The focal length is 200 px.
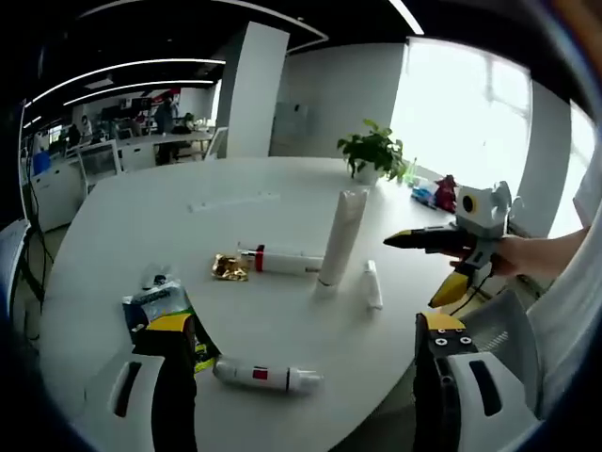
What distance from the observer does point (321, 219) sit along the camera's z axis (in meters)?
0.565

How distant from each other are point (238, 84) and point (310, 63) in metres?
1.478

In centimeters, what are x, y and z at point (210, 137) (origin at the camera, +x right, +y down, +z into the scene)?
(-120.8, -113.3, 215.2)

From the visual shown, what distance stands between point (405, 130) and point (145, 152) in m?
3.089

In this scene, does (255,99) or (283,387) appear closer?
(283,387)

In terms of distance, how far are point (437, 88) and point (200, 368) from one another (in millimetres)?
2883

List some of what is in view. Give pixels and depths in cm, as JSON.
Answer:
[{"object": "red-banded tube", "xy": [266, 376], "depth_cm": 16.3}]

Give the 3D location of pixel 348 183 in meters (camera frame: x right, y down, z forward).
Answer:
(0.222, -0.221, 0.994)

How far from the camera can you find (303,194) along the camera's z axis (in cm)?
72.1

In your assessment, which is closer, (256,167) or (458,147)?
(256,167)

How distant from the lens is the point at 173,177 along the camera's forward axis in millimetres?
688

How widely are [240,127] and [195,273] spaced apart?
2777 millimetres

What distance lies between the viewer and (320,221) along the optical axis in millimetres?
555

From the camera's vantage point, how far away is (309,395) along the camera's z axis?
170mm

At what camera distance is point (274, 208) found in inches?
22.87

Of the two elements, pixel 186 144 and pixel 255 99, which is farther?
pixel 186 144

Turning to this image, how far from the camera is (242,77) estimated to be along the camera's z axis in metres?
2.093

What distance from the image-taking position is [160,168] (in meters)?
0.790
